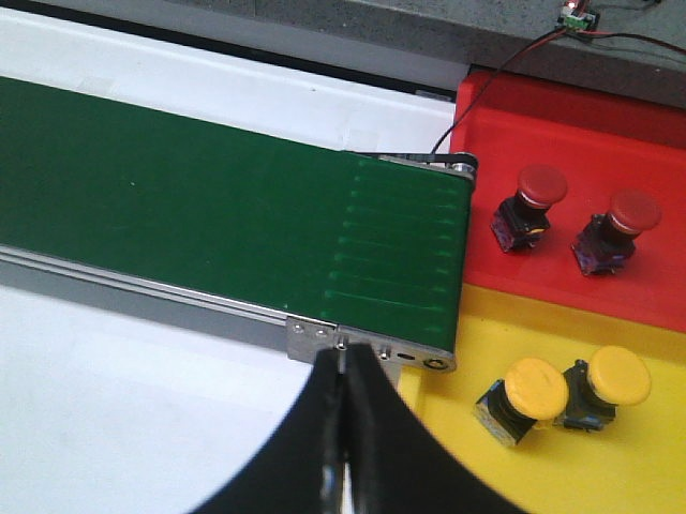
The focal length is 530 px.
**Question:** Would panning the wrist camera slightly right bring the red button at (x=541, y=184) nearer the image centre?
A) yes
B) no
**Answer:** A

**Question:** Seen from the wrist camera, if a straight sideways move brings the gripper against the yellow button at (x=537, y=391), which side of the yellow button at (x=537, y=391), right or left, gets touched?
A) left
B) right
**Answer:** A

**Question:** In the camera's view, which way, right or left, should the yellow button at (x=537, y=391) be pushed to move it away from the gripper?
A) left
B) right
**Answer:** B

